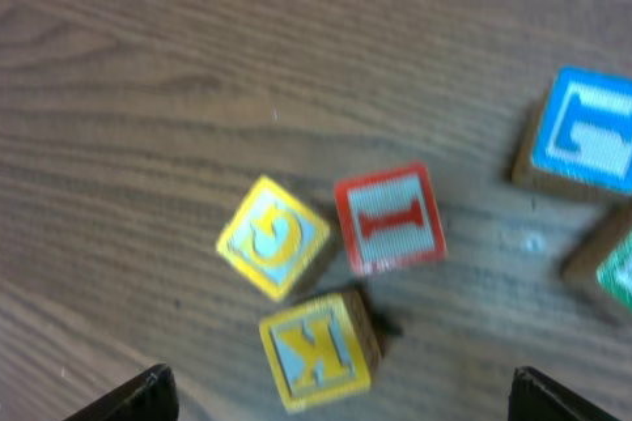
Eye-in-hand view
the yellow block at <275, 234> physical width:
0.03 m
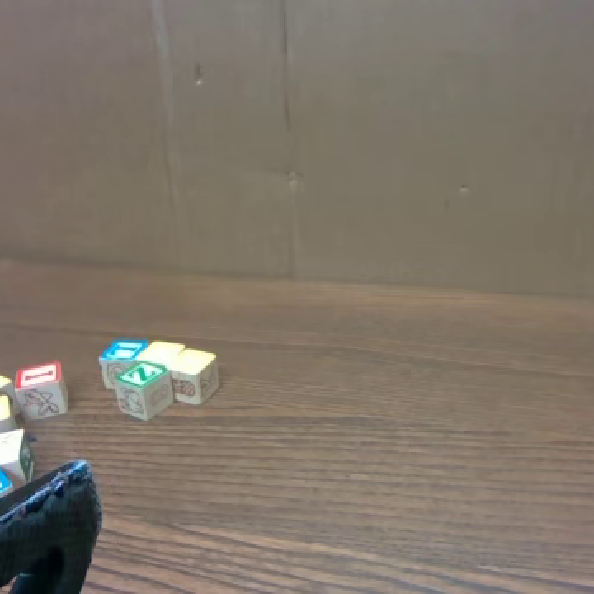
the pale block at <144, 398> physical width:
0.04 m
